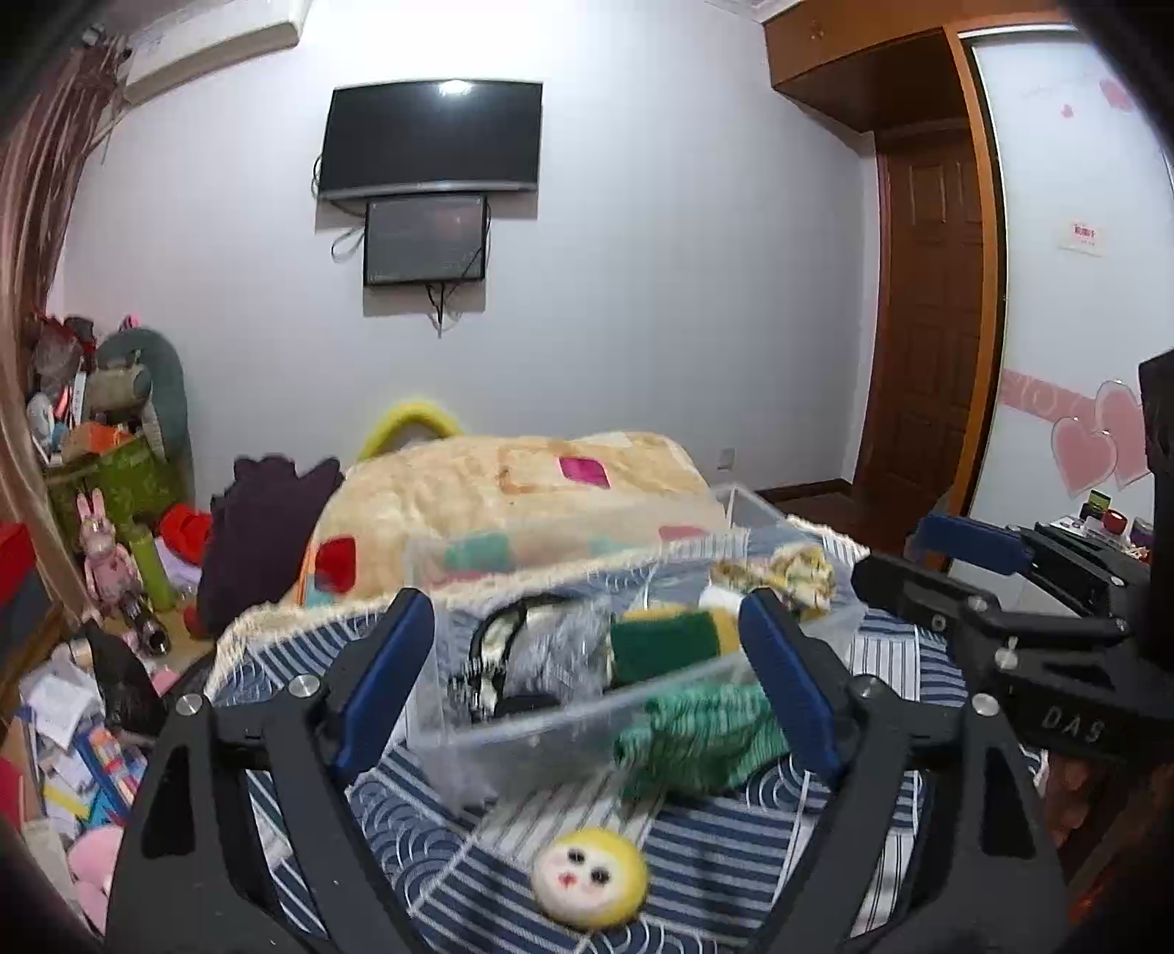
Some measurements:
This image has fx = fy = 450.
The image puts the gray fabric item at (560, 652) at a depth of 21cm.
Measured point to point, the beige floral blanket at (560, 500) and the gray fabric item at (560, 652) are 49cm apart.
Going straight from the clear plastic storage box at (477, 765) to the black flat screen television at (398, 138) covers 158cm.
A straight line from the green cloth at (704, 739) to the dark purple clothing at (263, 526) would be 70cm long.
